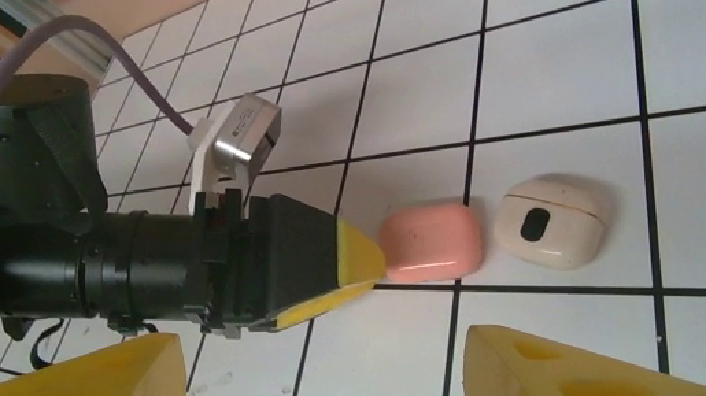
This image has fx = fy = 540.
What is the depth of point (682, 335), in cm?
23.9
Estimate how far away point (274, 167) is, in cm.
46.9
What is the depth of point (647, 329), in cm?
24.8
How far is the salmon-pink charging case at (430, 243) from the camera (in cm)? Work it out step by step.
Physical span ≈ 4.3 cm
Endpoints: (426, 206), (435, 280)
Span in pixels = sqrt((435 - 426)^2 + (280 - 206)^2) = 75 px
Distance from the camera = focal length * physical span / span in pixels = 540 * 4.3 / 75 = 31.0 cm
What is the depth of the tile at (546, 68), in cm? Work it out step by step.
Physical span ≈ 9.3 cm
Endpoints: (483, 78), (633, 55)
Span in pixels = sqrt((633 - 483)^2 + (78 - 55)^2) = 152 px
Distance from the camera = focal length * physical span / span in pixels = 540 * 9.3 / 152 = 33.0 cm
